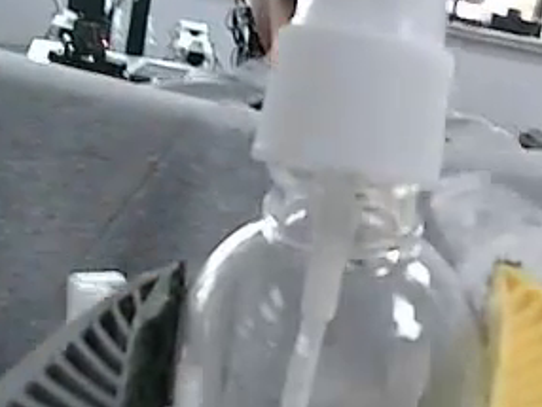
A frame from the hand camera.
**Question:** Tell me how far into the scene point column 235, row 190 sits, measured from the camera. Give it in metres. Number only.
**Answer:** 0.463

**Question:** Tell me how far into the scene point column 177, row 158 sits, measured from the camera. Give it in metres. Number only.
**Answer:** 0.458

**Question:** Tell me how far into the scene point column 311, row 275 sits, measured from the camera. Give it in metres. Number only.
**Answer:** 0.107

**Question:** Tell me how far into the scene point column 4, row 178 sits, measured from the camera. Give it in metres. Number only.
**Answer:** 0.466

